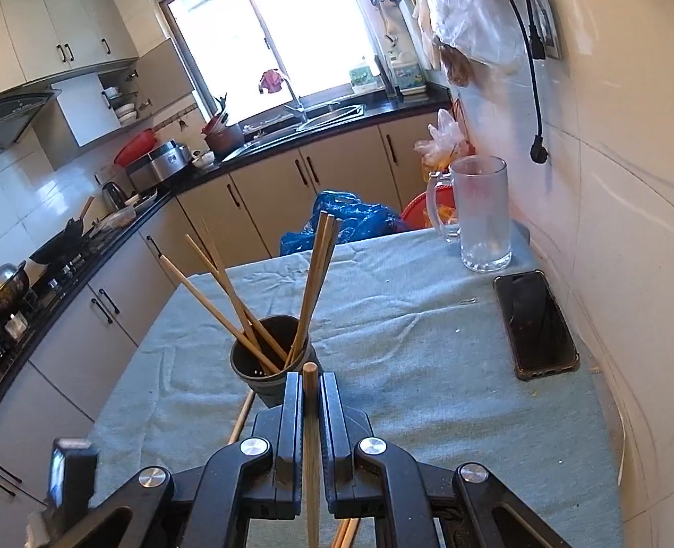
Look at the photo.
1. Verify: the point at <318, 231> has smaller depth from the camera than the point at <477, 96>.
yes
2. Find a chopstick and give the pixel.
<310, 461>
3. Give a pixel on any cloth, and its distance along the optical axis in cm.
<417, 334>, 39.1cm
4. Give the pixel coordinates of the black phone.
<536, 323>
